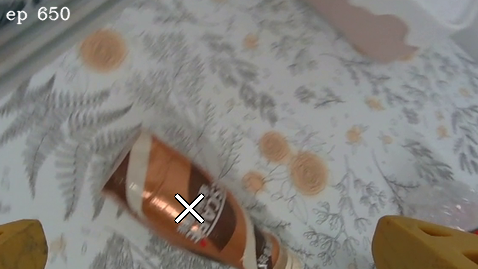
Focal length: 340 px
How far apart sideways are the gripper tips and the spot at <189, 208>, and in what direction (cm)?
1.1 cm left.
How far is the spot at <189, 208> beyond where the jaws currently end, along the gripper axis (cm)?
9.8 cm.
